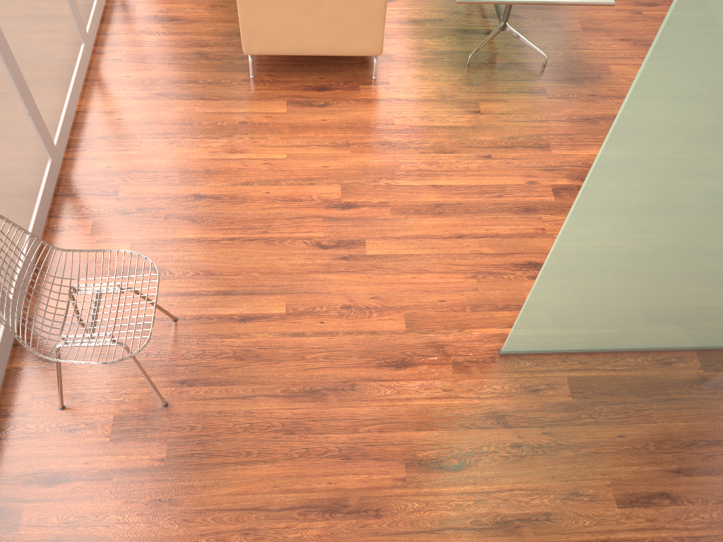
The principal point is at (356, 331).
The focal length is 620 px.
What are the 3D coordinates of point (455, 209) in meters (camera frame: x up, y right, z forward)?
(0.67, 0.54, 3.46)

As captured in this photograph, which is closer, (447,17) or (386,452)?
(386,452)

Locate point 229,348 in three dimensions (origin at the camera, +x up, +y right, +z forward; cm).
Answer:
(-8, -60, 292)

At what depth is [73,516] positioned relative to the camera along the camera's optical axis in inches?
97.9

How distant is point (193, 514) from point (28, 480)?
70 cm

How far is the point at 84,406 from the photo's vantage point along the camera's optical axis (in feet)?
8.98

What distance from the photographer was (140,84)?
3.88 metres

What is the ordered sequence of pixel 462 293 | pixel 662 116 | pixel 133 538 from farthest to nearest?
pixel 462 293, pixel 133 538, pixel 662 116

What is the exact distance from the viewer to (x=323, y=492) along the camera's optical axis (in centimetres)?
259

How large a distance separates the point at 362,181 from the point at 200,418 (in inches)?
64.5

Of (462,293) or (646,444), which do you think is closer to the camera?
(646,444)

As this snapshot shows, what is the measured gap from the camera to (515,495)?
2.62 metres

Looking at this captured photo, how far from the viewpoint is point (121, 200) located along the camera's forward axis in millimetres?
3373

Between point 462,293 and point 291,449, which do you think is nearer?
point 291,449

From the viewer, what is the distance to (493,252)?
331 centimetres

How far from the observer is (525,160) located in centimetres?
370

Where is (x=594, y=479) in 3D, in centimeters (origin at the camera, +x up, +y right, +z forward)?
(-64, 102, 268)

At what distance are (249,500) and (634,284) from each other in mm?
1802

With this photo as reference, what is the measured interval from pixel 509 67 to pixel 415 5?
899 mm

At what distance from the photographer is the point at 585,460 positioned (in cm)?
272

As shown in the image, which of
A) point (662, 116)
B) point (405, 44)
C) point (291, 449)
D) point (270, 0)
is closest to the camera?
point (662, 116)

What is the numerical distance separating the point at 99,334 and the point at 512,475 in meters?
1.79

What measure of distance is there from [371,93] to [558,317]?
80.9 inches
